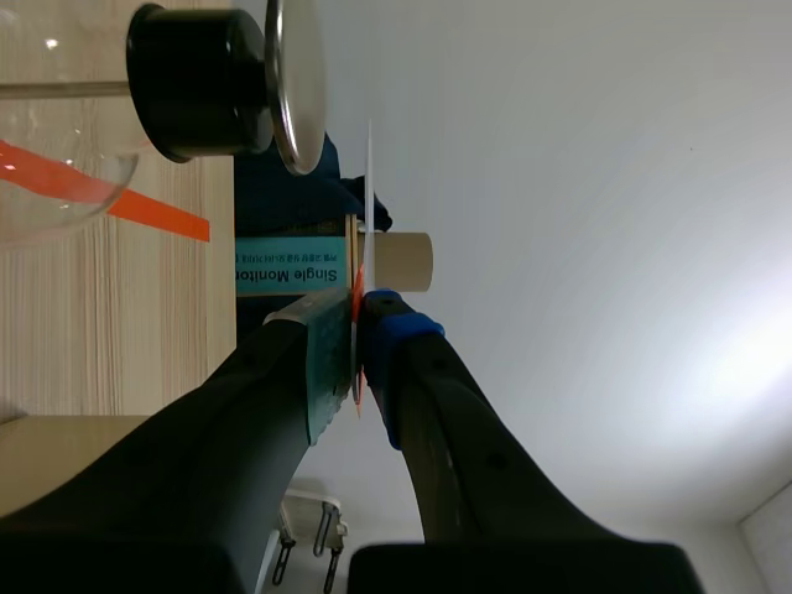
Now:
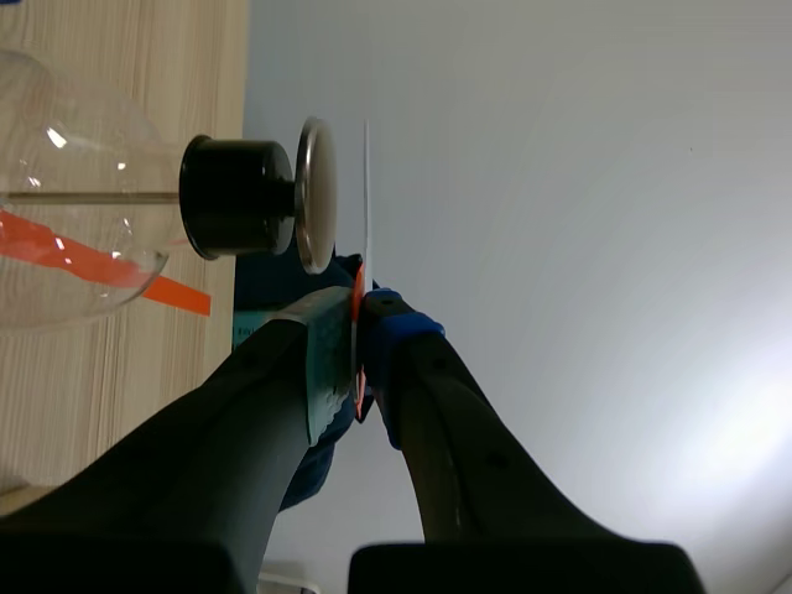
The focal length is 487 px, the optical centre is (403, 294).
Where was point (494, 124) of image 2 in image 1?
[509, 30]
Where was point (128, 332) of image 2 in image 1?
[119, 257]
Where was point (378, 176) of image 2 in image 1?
[383, 92]
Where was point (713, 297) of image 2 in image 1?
[736, 218]
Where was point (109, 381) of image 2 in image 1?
[103, 309]
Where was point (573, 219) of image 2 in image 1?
[592, 136]
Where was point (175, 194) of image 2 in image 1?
[126, 82]
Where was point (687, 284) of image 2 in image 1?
[710, 204]
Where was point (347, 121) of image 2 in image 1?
[348, 31]
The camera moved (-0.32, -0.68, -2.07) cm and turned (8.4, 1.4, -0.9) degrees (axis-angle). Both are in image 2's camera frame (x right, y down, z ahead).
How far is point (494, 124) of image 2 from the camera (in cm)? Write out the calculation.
Same point in image 1: (509, 30)
Lens distortion: small
With the camera's turn undone = (509, 30) rotated by (-8.4, -1.4, 0.9) degrees = (494, 119)
Disparity in y = 119 - 124 = -5 px, too small to triangulate
Depth ≈ 96.2 cm
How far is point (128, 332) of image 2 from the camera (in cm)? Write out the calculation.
Same point in image 1: (119, 257)
Lens distortion: small
With the camera's turn undone = (119, 257) rotated by (-8.4, -1.4, 0.9) degrees = (103, 324)
Disparity in x = 103 - 128 = -25 px
Pixels from centre = 103 - 403 = -300 px
Depth = (focal length * move right - pixels from centre * move ahead) / disparity = (487 * (-0.32) - (-300) * (-2.07)) / (-25) = (-155.84 - 621) / (-25) = -776.84 / (-25) = 31.1 cm
